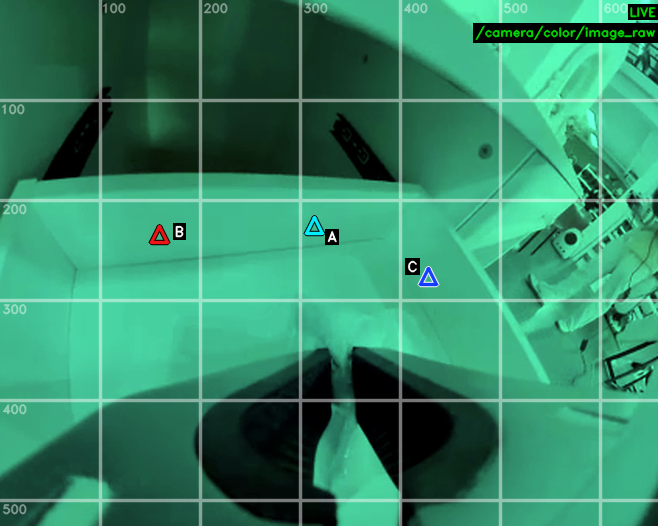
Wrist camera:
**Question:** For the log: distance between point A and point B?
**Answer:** The direct distance between point A and point B works out to 5.0 inches.

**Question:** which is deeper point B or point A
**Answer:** Between point A and point B, the one that lies farther from the camera is point A.

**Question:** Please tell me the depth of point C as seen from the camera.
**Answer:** In this image, the depth of point C is roughly 9.2 inches.

